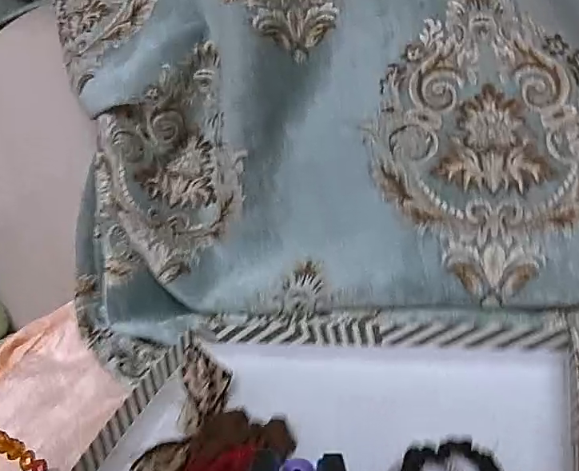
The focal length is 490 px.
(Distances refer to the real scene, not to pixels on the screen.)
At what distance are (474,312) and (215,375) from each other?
21.1 cm

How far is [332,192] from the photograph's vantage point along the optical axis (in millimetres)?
433

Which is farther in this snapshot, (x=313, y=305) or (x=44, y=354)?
(x=44, y=354)

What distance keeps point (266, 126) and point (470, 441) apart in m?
0.314

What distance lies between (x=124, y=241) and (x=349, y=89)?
281 mm

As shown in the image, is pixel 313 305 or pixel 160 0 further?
pixel 160 0

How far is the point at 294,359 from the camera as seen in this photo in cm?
40.5

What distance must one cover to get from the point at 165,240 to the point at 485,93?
0.334 metres

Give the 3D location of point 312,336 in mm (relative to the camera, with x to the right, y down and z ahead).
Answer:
(19, 82, 394)

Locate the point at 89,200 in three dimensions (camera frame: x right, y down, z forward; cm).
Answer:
(-23.2, -4.9, 54.2)

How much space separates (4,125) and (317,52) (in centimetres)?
52.1

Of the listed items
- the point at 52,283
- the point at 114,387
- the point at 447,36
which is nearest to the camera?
the point at 447,36

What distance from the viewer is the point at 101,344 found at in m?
0.513

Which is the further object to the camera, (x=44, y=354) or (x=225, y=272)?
(x=44, y=354)

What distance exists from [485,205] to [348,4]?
0.718ft

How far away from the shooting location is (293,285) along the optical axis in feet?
1.477

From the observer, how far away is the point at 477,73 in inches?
14.56

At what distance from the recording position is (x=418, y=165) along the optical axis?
392mm

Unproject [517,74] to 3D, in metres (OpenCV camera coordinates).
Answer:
(0.180, -0.138, 0.351)

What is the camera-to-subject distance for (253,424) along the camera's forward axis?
1.058 feet

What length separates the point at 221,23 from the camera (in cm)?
43.1

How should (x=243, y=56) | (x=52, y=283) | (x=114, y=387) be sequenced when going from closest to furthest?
(x=243, y=56), (x=114, y=387), (x=52, y=283)

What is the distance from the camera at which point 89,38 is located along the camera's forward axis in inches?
19.50
